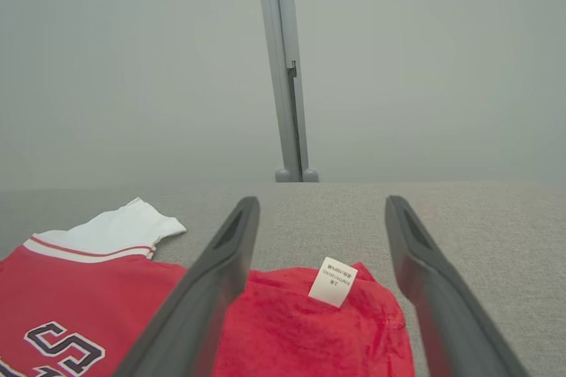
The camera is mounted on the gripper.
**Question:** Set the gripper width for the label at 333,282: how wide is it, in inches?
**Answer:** 1.0

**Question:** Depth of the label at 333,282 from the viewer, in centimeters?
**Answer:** 22.3

